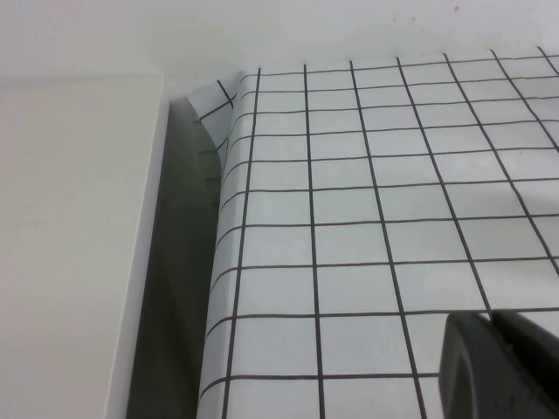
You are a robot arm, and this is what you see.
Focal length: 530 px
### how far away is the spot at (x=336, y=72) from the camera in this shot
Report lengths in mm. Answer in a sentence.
The z-distance from the camera to the spot at (x=336, y=72) is 544 millimeters.

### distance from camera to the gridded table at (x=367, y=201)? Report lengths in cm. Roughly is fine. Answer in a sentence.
The gridded table at (x=367, y=201) sits 38 centimeters from the camera.

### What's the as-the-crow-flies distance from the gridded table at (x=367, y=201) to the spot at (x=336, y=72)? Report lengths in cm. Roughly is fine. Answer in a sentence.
The distance from the gridded table at (x=367, y=201) to the spot at (x=336, y=72) is 21 centimeters.

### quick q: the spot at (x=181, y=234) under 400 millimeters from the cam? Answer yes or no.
No.

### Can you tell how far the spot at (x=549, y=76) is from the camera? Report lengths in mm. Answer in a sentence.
The distance between the lens and the spot at (x=549, y=76) is 501 millimeters.

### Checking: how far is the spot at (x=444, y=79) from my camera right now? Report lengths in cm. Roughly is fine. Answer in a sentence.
In camera coordinates, the spot at (x=444, y=79) has a depth of 51 centimeters.

